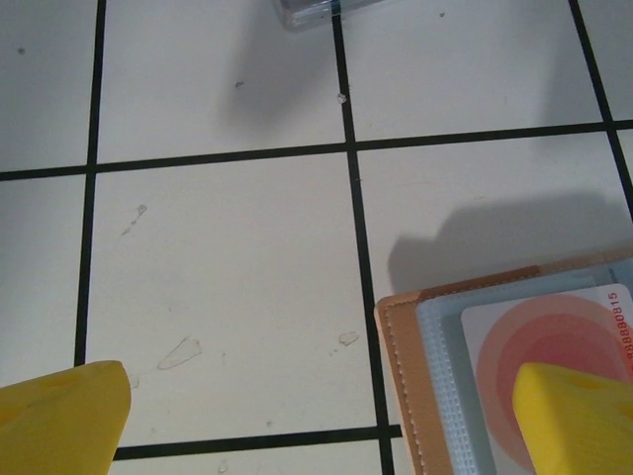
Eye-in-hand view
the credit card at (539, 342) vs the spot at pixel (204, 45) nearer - The credit card at (539, 342)
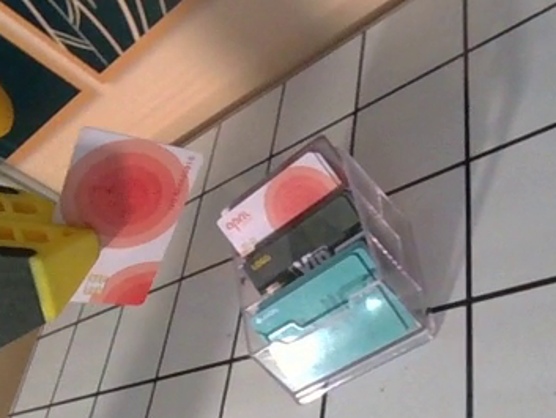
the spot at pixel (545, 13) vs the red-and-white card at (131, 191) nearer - The red-and-white card at (131, 191)
